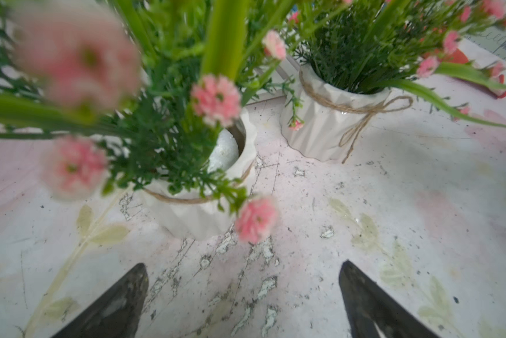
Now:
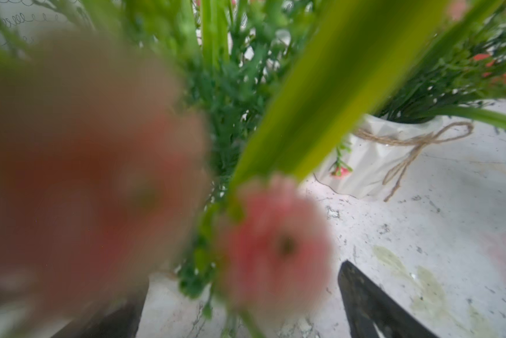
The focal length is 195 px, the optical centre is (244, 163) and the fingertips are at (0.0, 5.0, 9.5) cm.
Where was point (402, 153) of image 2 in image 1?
[356, 120]
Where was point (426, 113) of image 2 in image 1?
[373, 84]
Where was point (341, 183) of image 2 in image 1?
[308, 147]
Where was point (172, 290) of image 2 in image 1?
[160, 229]
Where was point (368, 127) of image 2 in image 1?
[328, 96]
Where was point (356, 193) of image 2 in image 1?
[320, 156]
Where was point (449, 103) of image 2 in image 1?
[390, 77]
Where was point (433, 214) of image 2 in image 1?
[381, 175]
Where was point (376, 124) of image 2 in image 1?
[335, 93]
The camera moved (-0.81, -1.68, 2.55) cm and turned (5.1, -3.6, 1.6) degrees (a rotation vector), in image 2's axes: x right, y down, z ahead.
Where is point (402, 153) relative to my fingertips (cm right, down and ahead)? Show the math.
Same point in image 1: (356, 120)
Lens distortion: small
With the camera's turn undone = (356, 120) rotated by (-5.1, 3.6, -1.6) degrees = (370, 133)
Disparity in x = 370 - 402 = -32 px
Pixels from centre = 370 - 244 = 126 px
Depth = (focal length * move right - pixels from centre * move ahead) / disparity = (195 * (-0.81) - 126 * 2.55) / (-32) = (-157.95 - 321.3) / (-32) = -479.25 / (-32) = 15.0 cm
Right of the camera = (x - centre x) * depth / focal length = (402 - 244) * 15.0 / 195 = 12.2 cm
Down from the camera = (y - centre y) * depth / focal length = (153 - 163) * 15.0 / 195 = -0.8 cm
From the fingertips = (right, down, depth) - fingertips = (12.2, -0.8, 15.0) - (0.0, 5.0, 9.5) = (12.2, -5.8, 5.5) cm
Is that point where the fingertips would close? no
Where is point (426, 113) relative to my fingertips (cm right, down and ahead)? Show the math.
Same point in image 1: (373, 84)
Lens distortion: small
With the camera's turn undone = (373, 84) rotated by (-5.1, 3.6, -1.6) degrees = (385, 97)
Disparity in x = 385 - 426 = -41 px
Pixels from centre = 385 - 244 = 141 px
Depth = (focal length * move right - pixels from centre * move ahead) / disparity = (195 * (-0.81) - 141 * 2.55) / (-41) = (-157.95 - 359.55) / (-41) = -517.5 / (-41) = 12.6 cm
Right of the camera ≈ 11.8 cm
Down from the camera ≈ -3.0 cm
From the fingertips = (right, down, depth) - fingertips = (11.8, -3.0, 12.6) - (0.0, 5.0, 9.5) = (11.8, -8.0, 3.1) cm
Is that point where the fingertips would close? no
